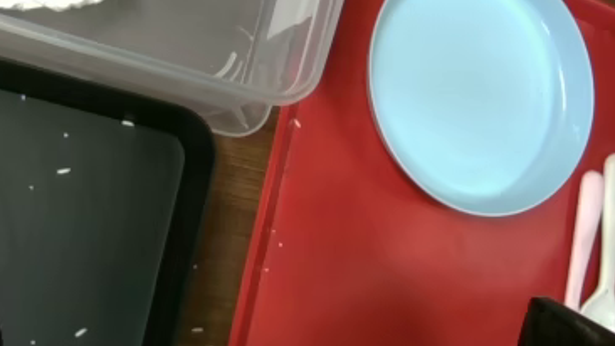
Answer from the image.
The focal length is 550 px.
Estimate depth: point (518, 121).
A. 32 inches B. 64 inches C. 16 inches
C.
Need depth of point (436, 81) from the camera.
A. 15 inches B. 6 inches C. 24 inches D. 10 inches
A.
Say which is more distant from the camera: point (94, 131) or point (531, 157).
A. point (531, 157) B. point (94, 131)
A.
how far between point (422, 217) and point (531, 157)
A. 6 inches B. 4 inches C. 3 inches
B.
